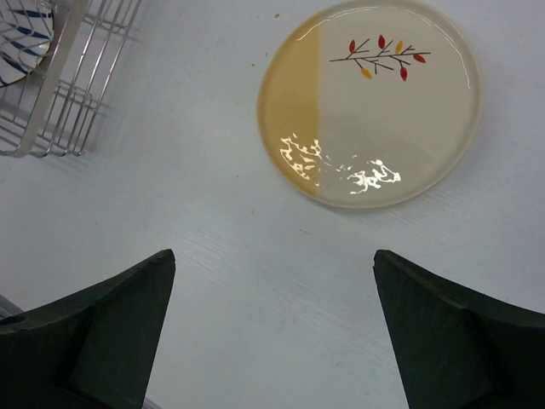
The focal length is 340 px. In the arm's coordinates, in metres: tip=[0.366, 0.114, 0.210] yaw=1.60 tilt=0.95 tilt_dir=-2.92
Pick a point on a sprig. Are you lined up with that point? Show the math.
Sprig: at (381, 57)
Spot straight below the gripper: (326, 244)
Offset right in the image ≈ 0.061 m
Offset up in the image ≈ 0.180 m
Image right, in the arm's axes = (cos(yaw), sin(yaw)) = (cos(1.60), sin(1.60)) = (-0.029, 1.000)
Image up, in the arm's axes = (-sin(yaw), cos(yaw)) = (-1.000, -0.029)
Move = offset right · image right + offset up · image up = 0.061 · (-0.029, 1.000) + 0.180 · (-1.000, -0.029) = (-0.182, 0.056) m
New position = tip + move = (0.366, 0.114) + (-0.182, 0.056) = (0.184, 0.170) m
Distance to move = √((-0.182)² + 0.056²) = 0.190 m
Lined up (within 0.02 m)? 0.190 ≥ 0.02, so no
